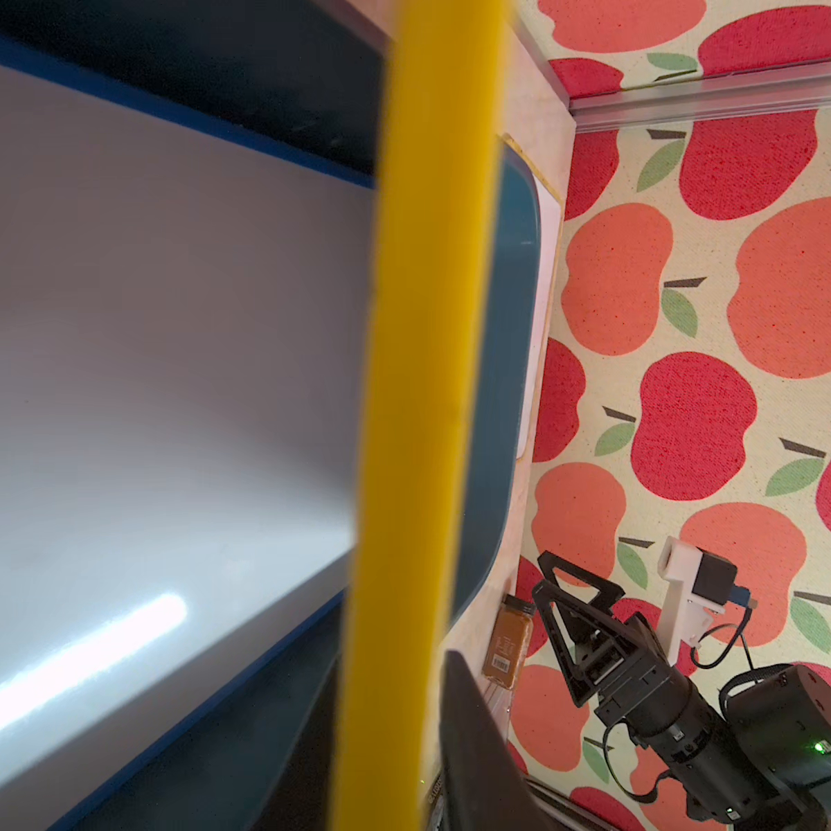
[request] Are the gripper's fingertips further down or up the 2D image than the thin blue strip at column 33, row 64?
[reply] down
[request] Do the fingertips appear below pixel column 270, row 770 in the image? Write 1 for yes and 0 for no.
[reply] 0
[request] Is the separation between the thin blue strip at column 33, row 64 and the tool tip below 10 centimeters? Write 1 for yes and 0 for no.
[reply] 0
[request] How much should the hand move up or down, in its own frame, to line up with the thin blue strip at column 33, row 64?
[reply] up: 10.5 centimeters
